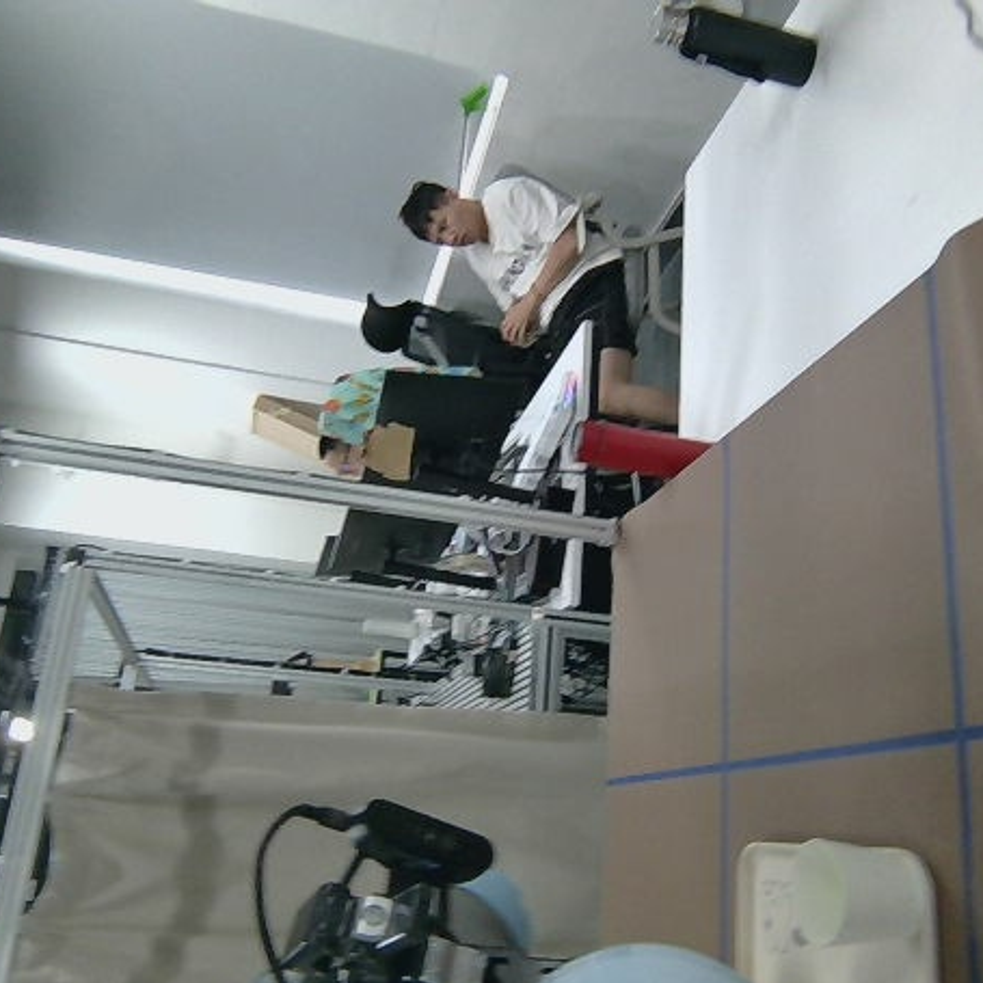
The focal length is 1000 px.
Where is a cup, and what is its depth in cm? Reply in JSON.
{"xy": [863, 895], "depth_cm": 73.5}
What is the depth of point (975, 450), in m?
0.78
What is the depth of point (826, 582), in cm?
97.0
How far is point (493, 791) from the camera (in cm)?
201.4
